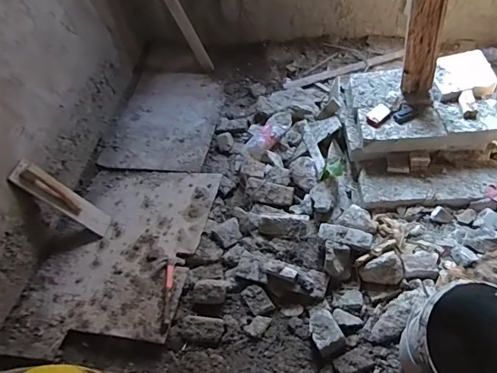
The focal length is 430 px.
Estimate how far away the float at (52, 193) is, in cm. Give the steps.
Endpoints: (13, 168), (109, 227)
True size ≈ 42.2 cm
Size in pixels = √((109 - 13)² + (227 - 168)²) = 113 px
Distance from the camera = focal length × true size / size in pixels = 430 × 42.2 / 113 = 160.6 cm
